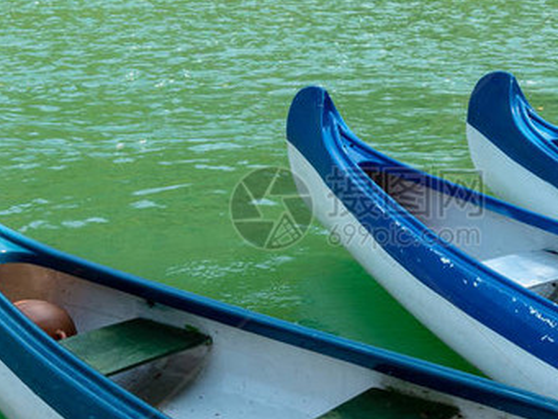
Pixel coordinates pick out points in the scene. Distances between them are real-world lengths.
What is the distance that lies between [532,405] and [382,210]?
7.71 feet

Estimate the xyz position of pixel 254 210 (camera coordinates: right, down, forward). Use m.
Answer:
(-0.18, 0.01, 7.70)

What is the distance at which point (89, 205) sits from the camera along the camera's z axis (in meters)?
7.74

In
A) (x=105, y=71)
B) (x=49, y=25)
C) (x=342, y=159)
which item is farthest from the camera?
(x=49, y=25)

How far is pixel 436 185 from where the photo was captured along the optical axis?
5978 millimetres

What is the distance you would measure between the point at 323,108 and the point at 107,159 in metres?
3.22

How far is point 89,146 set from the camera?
31.0 ft

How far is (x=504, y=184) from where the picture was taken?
22.0 ft

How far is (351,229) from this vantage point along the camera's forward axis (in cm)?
575

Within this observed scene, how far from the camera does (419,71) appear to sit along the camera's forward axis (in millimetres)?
12918

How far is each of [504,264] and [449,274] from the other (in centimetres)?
61

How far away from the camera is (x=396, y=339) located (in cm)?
546

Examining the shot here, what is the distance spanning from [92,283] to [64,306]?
242 mm

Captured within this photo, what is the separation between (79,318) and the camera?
489 cm

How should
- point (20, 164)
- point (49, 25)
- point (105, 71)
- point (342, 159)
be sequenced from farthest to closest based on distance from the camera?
point (49, 25)
point (105, 71)
point (20, 164)
point (342, 159)

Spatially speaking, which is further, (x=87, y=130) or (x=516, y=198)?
(x=87, y=130)

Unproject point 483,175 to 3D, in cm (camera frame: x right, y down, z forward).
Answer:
(146, -24, 702)

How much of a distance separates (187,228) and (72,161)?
6.84 ft

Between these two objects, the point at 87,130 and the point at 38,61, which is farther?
the point at 38,61

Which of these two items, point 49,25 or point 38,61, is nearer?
point 38,61

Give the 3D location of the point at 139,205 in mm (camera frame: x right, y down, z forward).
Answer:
(-1053, -32, 7753)

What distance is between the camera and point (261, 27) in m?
16.9

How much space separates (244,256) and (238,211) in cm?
89
